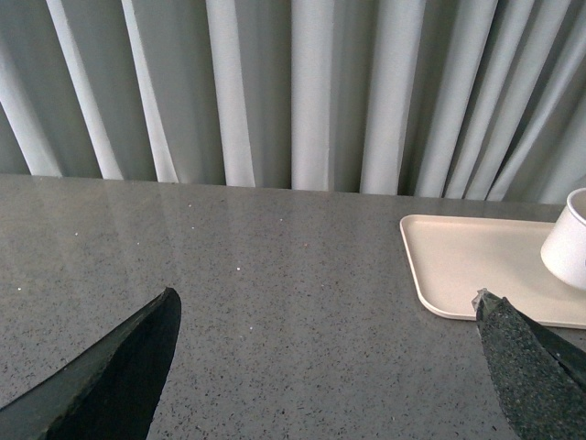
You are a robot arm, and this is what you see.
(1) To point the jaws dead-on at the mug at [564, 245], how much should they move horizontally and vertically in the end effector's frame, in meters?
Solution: 0.297 to the right, 0.153 down
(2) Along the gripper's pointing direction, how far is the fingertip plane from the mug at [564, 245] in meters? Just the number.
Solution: 0.262
